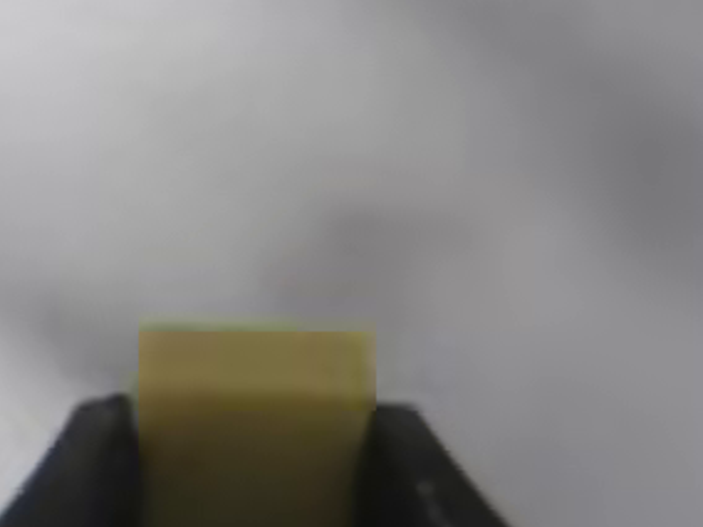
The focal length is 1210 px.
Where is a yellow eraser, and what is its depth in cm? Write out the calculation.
Location: (253, 416)
Endpoints: (144, 508), (350, 512)
Size in pixels = √((350 − 144)² + (512 − 508)²) = 206 px
Real size ≈ 1.8 cm
Distance = focal length × real size ÷ size in pixels = 1210 × 1.8 ÷ 206 = 10.6 cm
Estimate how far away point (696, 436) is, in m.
0.157
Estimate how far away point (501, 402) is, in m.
0.156
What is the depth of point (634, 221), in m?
0.149
